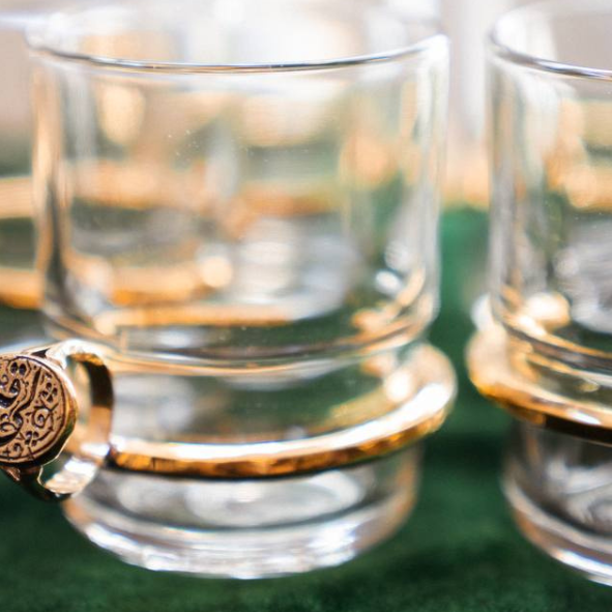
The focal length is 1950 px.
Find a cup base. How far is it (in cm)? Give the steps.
Pixel: (248, 517)
Edges: (77, 526), (412, 504)
Size in the image = √((412 − 77)² + (526 − 504)²) = 336 px
Real size ≈ 5.6 cm
Depth = focal length × real size / size in the image = 1950 × 5.6 / 336 = 32.5 cm
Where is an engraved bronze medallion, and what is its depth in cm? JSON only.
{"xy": [16, 409], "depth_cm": 29.6}
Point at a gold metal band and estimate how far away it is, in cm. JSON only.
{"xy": [32, 449], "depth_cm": 29.4}
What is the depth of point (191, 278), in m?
0.365
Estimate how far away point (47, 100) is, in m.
0.325
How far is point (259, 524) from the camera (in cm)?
32.1
